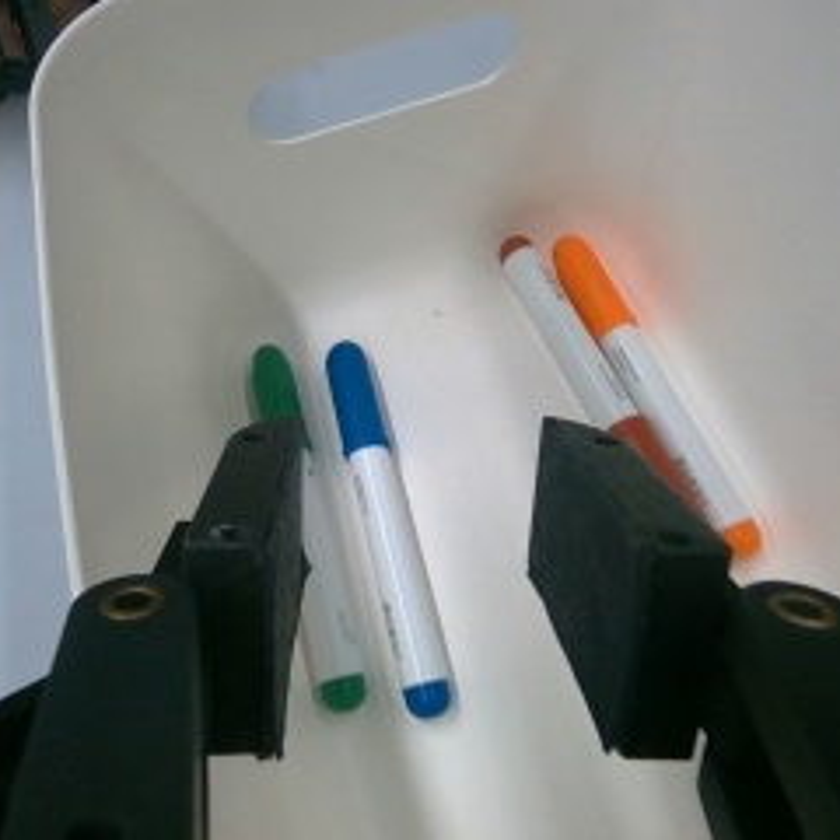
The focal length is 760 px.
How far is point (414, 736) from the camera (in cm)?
24.0
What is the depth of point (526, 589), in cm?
25.5
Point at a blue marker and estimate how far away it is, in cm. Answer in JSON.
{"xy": [386, 509], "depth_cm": 25.5}
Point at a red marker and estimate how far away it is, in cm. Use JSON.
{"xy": [551, 330], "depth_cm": 28.8}
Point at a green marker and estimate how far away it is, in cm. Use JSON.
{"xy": [281, 386], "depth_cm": 27.7}
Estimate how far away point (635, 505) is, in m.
0.078
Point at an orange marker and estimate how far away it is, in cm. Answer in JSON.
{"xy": [649, 397], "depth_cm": 26.3}
